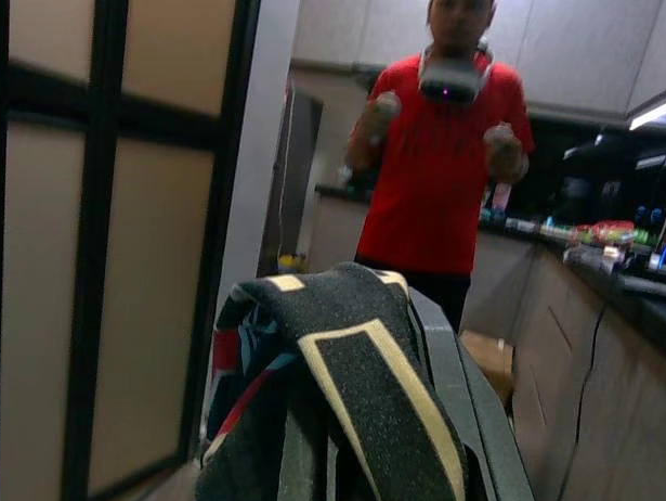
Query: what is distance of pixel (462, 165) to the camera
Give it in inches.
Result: 44.7
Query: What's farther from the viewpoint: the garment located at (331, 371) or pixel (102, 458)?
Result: pixel (102, 458)
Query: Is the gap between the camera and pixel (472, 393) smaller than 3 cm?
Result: no
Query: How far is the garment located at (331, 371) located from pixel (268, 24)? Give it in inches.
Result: 47.1
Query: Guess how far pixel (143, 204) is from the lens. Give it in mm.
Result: 911
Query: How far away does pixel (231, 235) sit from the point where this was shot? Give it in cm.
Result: 116.4
